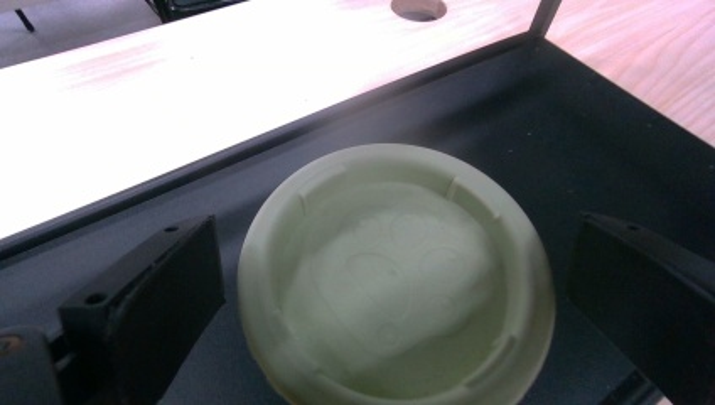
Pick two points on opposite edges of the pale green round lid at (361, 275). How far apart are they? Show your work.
Physical span ~ 7.9 cm
Edge pixels: (238, 275), (548, 275)
Span in the image = 548 - 238 = 310 px
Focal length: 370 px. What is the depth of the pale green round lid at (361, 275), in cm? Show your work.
Distance = focal length * physical span / span in the image = 370 * 7.9 / 310 = 9.4 cm
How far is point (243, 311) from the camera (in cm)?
8.8
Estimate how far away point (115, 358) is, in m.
0.055
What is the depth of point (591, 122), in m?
0.228
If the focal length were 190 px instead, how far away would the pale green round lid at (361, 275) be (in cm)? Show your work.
Distance = focal length * physical span / span in the image = 190 * 7.9 / 310 = 4.8 cm
